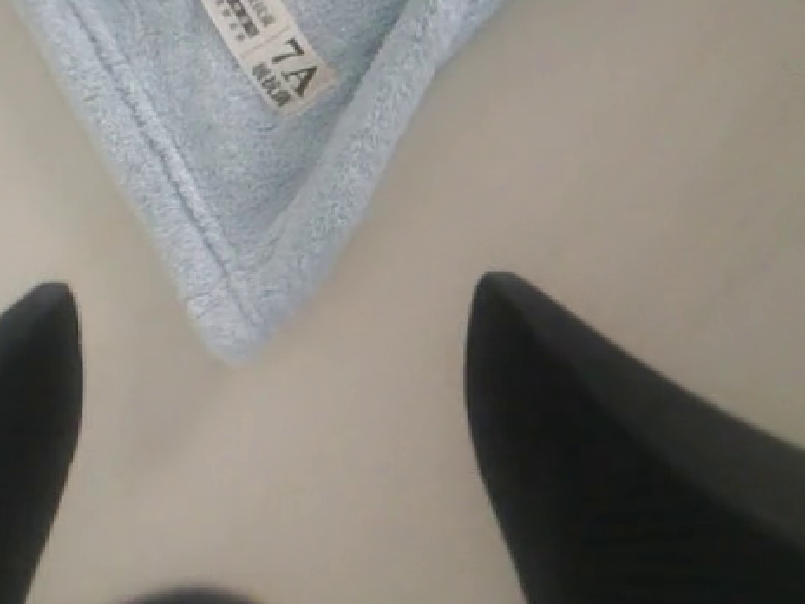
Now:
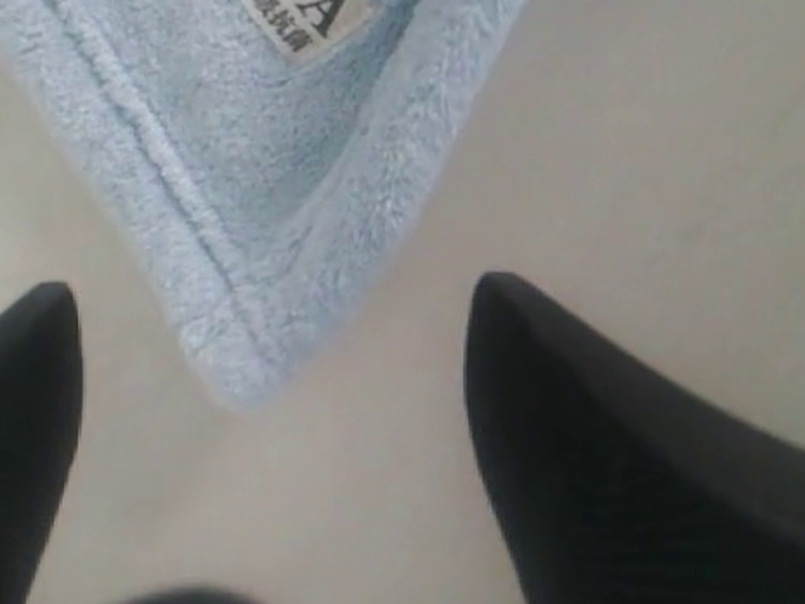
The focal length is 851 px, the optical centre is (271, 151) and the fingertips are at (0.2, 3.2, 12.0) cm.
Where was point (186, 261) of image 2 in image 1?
[194, 254]
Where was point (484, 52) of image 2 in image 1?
[404, 107]
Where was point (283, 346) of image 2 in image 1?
[261, 311]
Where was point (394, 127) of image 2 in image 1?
[342, 156]
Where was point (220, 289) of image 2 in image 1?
[217, 275]
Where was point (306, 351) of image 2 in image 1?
[277, 315]
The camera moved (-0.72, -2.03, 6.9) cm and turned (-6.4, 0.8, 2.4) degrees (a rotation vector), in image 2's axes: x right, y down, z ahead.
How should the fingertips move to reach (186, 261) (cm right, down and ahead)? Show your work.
In image 1: (194, 254)
Lens distortion: small
With the camera's turn undone = (194, 254) rotated by (6.4, -0.8, -2.4) degrees = (185, 162)
Parallax in y = 162 - 261 = -99 px
Pixels from centre = 162 - 151 = 11 px
Depth = (focal length * move down - pixels from centre * move ahead) / parallax = (851 * (-2.03) - 11 * 6.9) / (-99) = (-1727.53 - 75.9) / (-99) = -1803.43 / (-99) = 18.2 cm
Right of the camera = (x - centre x) * depth / focal length = (186 - 271) * 18.2 / 851 = -1.8 cm
Down from the camera = (y - centre y) * depth / focal length = (261 - 151) * 18.2 / 851 = 2.4 cm
From the fingertips = (right, down, depth) - fingertips = (-1.8, 2.4, 18.2) - (0.2, 3.2, 12.0) = (-2.0, -0.8, 6.2) cm
Would the fingertips close on that exact spot? no
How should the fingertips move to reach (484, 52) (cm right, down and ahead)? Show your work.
In image 1: (404, 107)
Lens distortion: small
With the camera's turn undone = (404, 107) rotated by (6.4, -0.8, -2.4) degrees = (389, 6)
Parallax in x = 389 - 484 = -95 px
Pixels from centre = 389 - 271 = 118 px
Depth = (focal length * move right - pixels from centre * move ahead) / parallax = (851 * (-0.72) - 118 * 6.9) / (-95) = (-612.72 - 814.2) / (-95) = -1426.92 / (-95) = 15.0 cm
Right of the camera = (x - centre x) * depth / focal length = (484 - 271) * 15.0 / 851 = 3.8 cm
Down from the camera = (y - centre y) * depth / focal length = (52 - 151) * 15.0 / 851 = -1.7 cm
From the fingertips = (right, down, depth) - fingertips = (3.8, -1.7, 15.0) - (0.2, 3.2, 12.0) = (3.6, -4.9, 3.0) cm
Would the fingertips close on that exact spot? no
